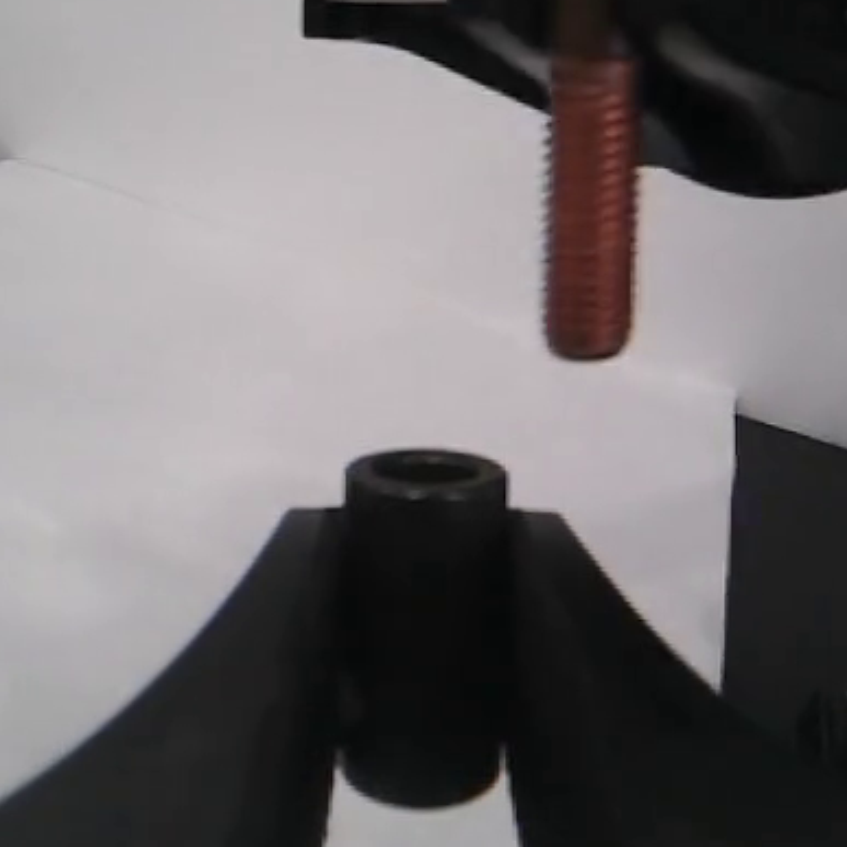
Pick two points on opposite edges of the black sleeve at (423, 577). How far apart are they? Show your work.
True size ≈ 3.6 cm
Endpoints: (422, 449), (427, 808)
Size in the image = √((427 - 422)² + (808 - 449)²) = 359 px
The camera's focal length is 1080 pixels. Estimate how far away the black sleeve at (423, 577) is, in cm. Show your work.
Distance from the camera = focal length × true size / size in the image = 1080 × 3.6 / 359 = 10.8 cm
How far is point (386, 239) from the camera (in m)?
0.72
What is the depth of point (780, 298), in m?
0.68
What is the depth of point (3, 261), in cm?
68.4
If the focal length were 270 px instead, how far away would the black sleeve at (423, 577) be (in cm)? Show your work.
Distance from the camera = focal length × true size / size in the image = 270 × 3.6 / 359 = 2.7 cm
